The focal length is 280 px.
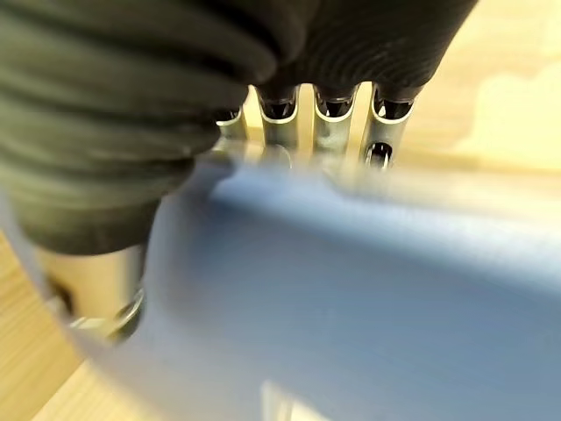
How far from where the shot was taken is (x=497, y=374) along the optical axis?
68mm

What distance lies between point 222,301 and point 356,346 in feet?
0.16

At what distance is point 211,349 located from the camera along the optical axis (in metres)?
0.12

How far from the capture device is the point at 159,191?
0.181ft

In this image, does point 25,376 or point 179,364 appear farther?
point 25,376

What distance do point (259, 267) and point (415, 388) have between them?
0.195 feet

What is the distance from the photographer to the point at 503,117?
0.14m

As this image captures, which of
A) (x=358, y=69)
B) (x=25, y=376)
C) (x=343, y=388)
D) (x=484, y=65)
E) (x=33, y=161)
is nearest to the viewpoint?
(x=33, y=161)

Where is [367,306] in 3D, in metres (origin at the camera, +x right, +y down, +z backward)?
(0.027, 0.022, -0.075)

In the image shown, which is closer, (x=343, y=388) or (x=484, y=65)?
(x=343, y=388)

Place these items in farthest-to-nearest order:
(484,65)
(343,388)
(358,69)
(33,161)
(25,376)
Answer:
(25,376) → (484,65) → (343,388) → (358,69) → (33,161)

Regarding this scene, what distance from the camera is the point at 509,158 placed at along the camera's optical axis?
14.6 centimetres

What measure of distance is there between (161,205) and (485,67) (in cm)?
15.3

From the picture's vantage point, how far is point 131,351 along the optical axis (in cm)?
13.6

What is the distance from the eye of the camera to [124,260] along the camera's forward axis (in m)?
0.06

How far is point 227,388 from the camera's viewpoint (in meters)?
0.12

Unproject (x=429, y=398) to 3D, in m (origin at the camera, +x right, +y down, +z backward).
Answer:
(0.049, 0.053, -0.084)

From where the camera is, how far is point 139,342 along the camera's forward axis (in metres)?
0.13

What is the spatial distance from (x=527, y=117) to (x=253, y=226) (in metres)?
0.15

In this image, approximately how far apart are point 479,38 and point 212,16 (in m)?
0.14

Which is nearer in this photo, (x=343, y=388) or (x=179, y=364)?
(x=343, y=388)

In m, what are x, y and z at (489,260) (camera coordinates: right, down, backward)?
(0.046, 0.007, -0.058)
